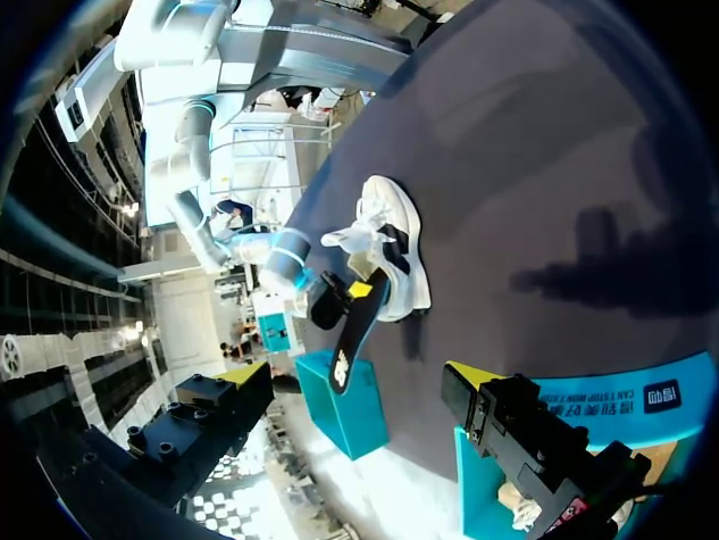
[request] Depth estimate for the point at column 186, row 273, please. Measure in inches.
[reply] 211.4 in
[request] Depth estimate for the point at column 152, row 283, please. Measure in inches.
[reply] 191.0 in
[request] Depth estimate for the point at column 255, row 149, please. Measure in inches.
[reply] 123.3 in
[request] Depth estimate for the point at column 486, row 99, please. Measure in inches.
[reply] 10.3 in
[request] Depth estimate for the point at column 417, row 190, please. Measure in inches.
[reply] 16.8 in
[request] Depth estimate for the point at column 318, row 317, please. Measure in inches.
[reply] 19.5 in
